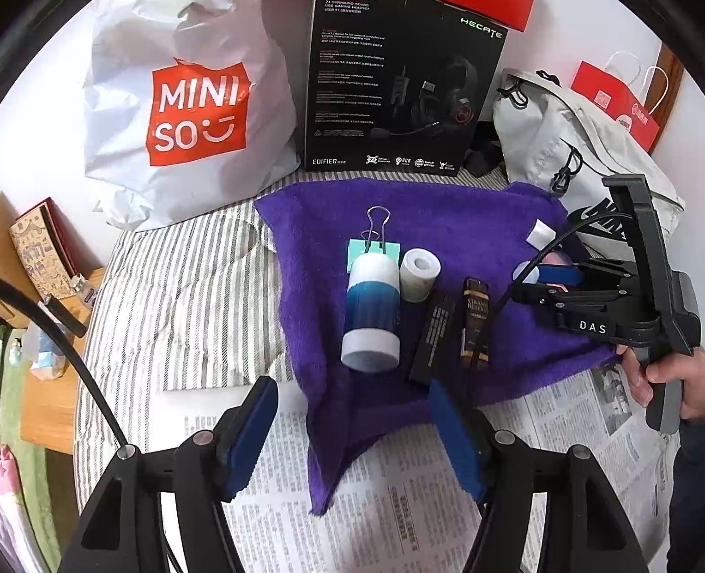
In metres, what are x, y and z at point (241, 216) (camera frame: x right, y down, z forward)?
(-0.113, -0.073, 0.269)

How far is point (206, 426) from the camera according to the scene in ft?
0.478

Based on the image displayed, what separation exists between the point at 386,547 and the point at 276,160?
1.152 ft

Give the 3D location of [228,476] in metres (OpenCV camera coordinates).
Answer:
(-0.034, 0.051, 0.059)

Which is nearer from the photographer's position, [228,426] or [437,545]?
[228,426]

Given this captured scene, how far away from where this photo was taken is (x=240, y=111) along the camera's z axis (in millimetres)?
175

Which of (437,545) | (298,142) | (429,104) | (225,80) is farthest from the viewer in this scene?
(298,142)

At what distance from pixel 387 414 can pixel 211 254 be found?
203mm

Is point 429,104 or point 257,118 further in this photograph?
point 429,104

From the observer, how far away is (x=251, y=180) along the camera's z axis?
0.259m

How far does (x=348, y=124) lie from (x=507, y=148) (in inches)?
9.39

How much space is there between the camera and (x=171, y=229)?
0.251m

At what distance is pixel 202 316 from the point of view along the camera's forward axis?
198mm

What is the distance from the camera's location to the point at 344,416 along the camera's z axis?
0.417ft

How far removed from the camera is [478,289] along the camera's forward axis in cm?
22.0

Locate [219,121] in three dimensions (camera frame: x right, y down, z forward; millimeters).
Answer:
(-101, -128, 174)

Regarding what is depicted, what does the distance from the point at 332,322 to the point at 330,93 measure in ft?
0.761

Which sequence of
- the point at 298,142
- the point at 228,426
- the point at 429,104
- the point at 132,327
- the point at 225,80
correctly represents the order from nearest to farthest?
1. the point at 228,426
2. the point at 225,80
3. the point at 132,327
4. the point at 429,104
5. the point at 298,142

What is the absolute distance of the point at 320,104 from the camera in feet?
0.832

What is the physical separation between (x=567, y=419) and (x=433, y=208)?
9.48 inches

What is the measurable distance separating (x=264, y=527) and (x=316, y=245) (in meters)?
0.203

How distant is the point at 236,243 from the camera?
9.68 inches
